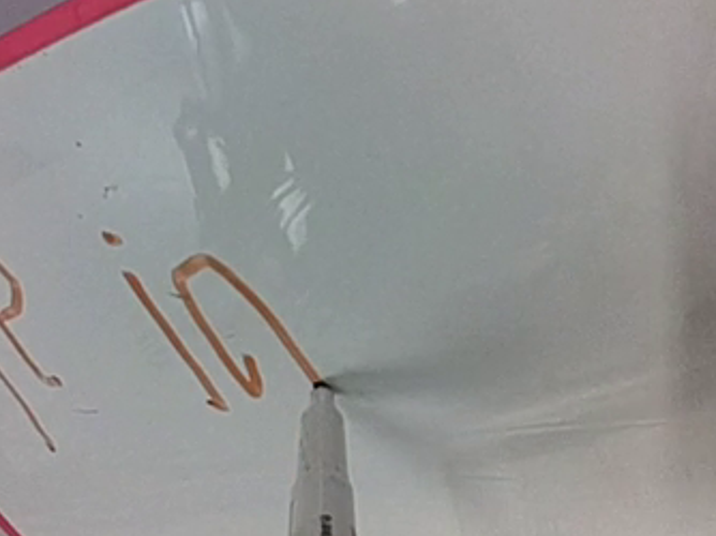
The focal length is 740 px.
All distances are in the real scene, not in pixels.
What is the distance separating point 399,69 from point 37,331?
10.9 centimetres

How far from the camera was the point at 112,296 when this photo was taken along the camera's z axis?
0.148 m

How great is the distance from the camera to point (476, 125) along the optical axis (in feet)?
0.354

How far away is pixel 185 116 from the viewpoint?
4.69 inches

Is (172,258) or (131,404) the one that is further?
(131,404)

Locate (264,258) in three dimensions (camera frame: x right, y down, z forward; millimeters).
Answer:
(-17, -2, 132)

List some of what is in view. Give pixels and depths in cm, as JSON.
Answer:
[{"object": "white marker", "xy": [318, 515], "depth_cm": 10.3}, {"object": "whiteboard", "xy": [644, 118], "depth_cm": 10.1}]

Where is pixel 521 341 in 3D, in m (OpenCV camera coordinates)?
(0.029, 0.013, 0.129)

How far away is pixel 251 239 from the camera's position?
13.0cm

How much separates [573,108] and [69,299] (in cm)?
11.1

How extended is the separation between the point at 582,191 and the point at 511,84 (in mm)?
20

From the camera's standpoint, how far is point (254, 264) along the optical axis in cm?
13.4

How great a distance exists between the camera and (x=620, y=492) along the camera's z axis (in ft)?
0.475

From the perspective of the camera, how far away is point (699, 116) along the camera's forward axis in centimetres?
9.8

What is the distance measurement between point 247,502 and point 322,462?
0.224 feet

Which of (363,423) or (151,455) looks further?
(151,455)

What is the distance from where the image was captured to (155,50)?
0.113 m

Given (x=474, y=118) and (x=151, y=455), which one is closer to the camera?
(x=474, y=118)
